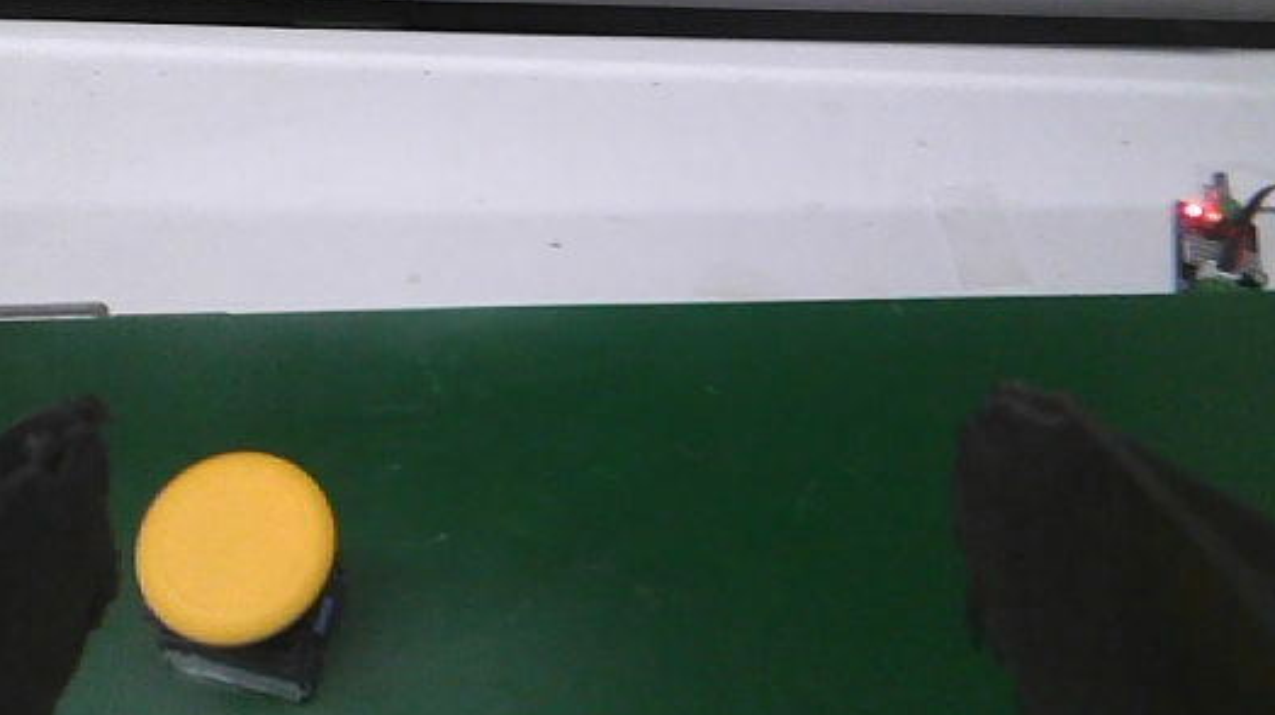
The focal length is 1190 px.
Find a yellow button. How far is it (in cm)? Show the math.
Position in the image: (237, 538)
Opposite edges: (137, 548), (334, 548)
Size in pixels = 334 - 137 = 197 px
Actual size ≈ 4.0 cm
Depth = focal length × actual size / size in pixels = 1190 × 4.0 / 197 = 24.2 cm
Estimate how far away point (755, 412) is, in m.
0.34
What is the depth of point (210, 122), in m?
0.45
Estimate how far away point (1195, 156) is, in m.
0.51
